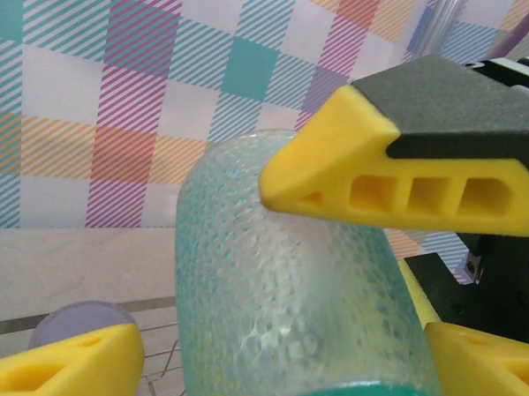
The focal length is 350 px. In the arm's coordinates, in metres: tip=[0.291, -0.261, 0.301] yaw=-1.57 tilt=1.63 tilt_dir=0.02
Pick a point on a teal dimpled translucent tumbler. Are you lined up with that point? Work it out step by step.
Teal dimpled translucent tumbler: pixel (298, 325)
Going straight down, the gripper lands at: (280, 343)
Offset right in the picture ≈ -0.003 m
Offset up in the picture ≈ -0.016 m, after correcting for the viewing angle (in raw pixels, the point is above the landing spot)
Picture right, in the arm's axes = (cos(yaw), sin(yaw)) = (cos(-1.57), sin(-1.57)) = (0.001, -1.000)
Picture up, in the arm's axes = (-sin(yaw), cos(yaw)) = (1.000, 0.001)
Move = offset right × picture right + offset up × picture up = -0.003 × (0.001, -1.000) + (-0.016) × (1.000, 0.001) = (-0.016, 0.003) m
Target = tip + move = (0.291, -0.261) + (-0.016, 0.003) = (0.275, -0.258) m
Distance to move = √((-0.016)² + 0.003²) = 0.016 m
Lined up (within 0.02 m)? 0.016 < 0.02, so yes
